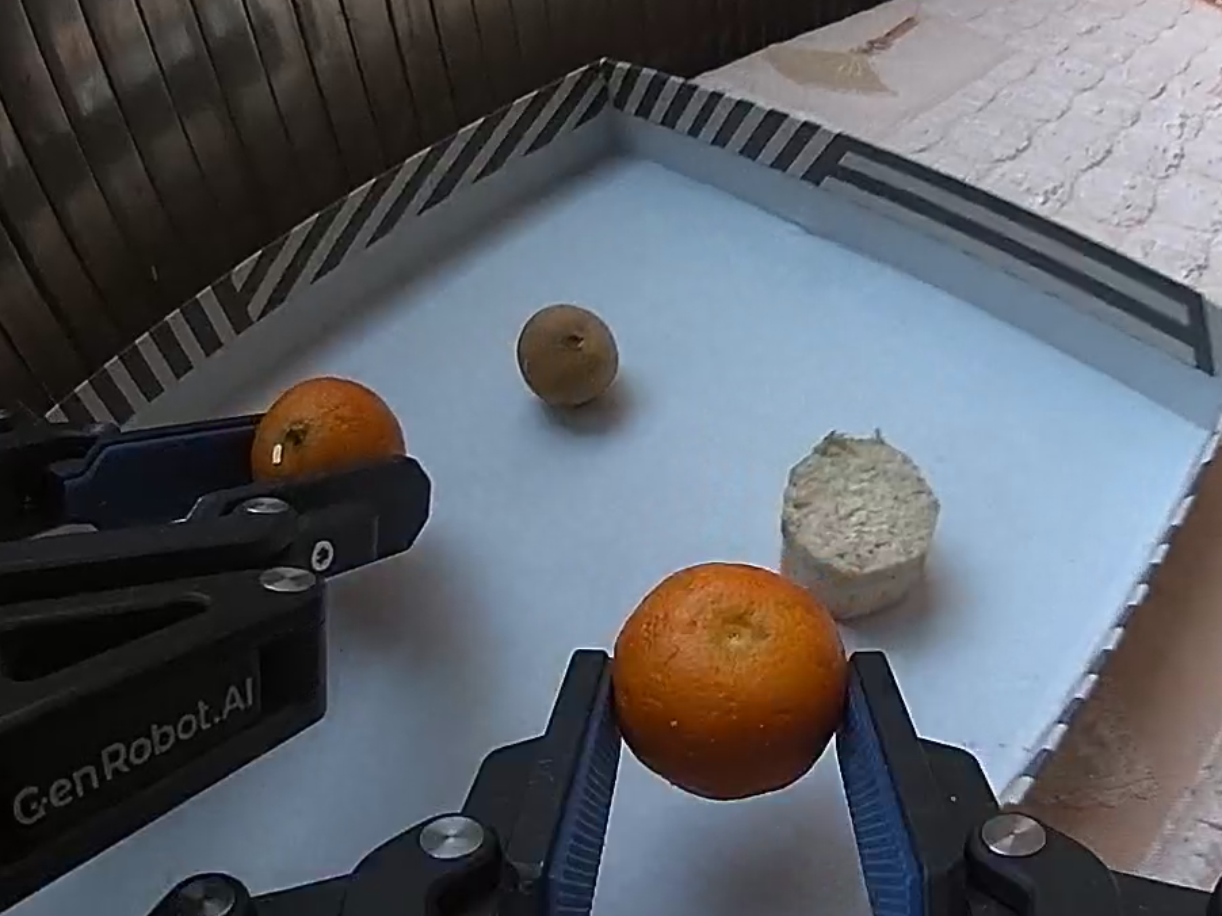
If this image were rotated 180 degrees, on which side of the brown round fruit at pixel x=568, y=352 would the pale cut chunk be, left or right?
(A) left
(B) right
(A) left

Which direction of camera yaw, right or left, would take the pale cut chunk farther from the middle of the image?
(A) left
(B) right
(A) left

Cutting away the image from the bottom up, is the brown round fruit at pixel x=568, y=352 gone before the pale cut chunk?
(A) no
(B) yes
(A) no

